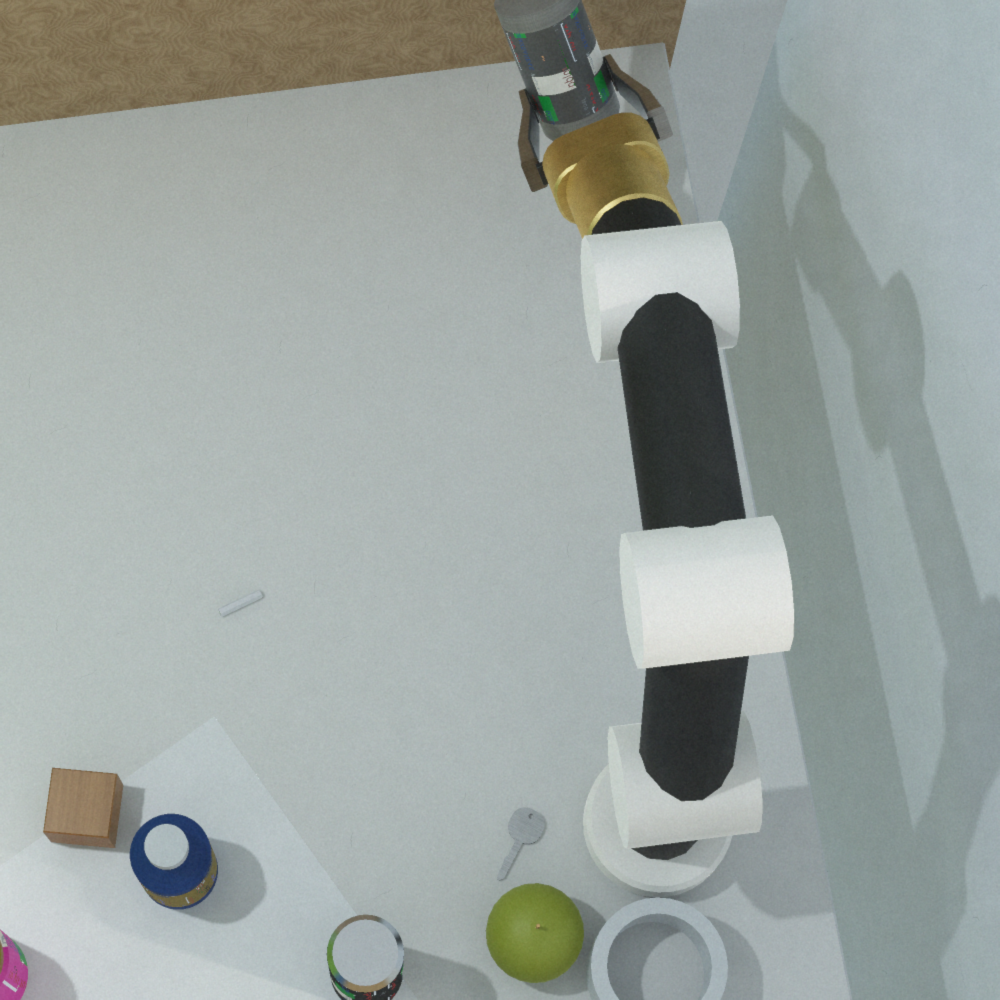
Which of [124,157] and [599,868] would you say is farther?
[124,157]

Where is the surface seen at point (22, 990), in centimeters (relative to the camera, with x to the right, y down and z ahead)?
(-34.6, 35.5, 183.8)

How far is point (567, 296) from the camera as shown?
2028 millimetres

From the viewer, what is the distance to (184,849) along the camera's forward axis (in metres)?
1.768

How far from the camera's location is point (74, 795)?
1848mm

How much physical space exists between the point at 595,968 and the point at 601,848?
0.295 feet

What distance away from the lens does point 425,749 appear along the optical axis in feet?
6.292

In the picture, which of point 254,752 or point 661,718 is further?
point 254,752

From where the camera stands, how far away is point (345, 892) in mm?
1884

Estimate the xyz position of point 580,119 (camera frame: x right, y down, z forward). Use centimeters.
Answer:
(6.0, -28.5, 190.1)

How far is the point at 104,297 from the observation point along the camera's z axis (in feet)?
6.598

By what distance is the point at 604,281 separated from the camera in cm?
162.9

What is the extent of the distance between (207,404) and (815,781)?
2.585 feet

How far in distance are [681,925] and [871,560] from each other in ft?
1.262

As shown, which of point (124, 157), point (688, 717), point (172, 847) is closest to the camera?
point (688, 717)

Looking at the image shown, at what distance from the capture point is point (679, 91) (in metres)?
2.970

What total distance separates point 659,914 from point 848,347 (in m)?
0.505
